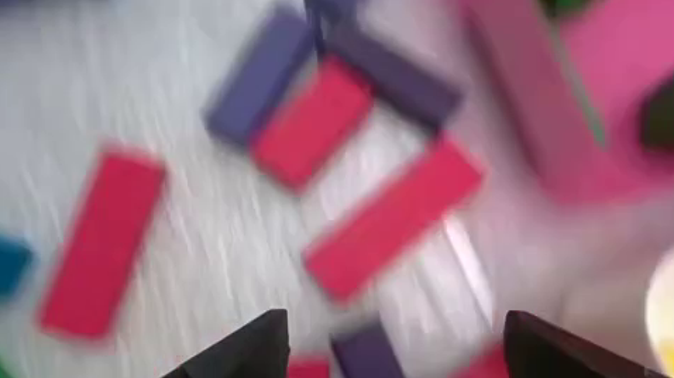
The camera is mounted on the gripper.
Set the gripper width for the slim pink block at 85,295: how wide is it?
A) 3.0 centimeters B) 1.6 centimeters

A)

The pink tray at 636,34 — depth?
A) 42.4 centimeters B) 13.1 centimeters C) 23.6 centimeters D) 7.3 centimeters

C)

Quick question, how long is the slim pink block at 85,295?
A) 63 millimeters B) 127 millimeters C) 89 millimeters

C)

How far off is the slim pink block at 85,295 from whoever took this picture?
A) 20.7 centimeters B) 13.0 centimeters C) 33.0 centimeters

A)

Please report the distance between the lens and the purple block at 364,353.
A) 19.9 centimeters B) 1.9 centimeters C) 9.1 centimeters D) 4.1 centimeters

A)

